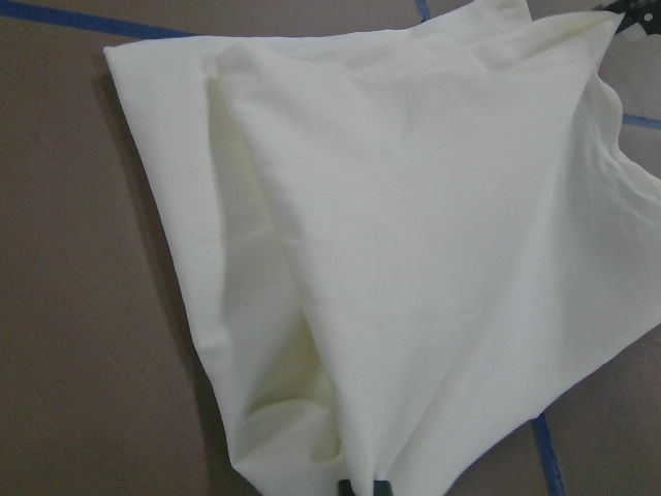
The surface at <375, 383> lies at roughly 186 mm from the camera.
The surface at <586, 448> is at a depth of 262 mm.
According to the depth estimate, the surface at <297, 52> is 274 mm from the camera.
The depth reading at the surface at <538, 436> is 255 mm.
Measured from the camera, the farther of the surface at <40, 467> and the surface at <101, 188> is the surface at <101, 188>.
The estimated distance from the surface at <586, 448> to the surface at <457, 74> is 231 mm.
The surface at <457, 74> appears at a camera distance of 303 mm.
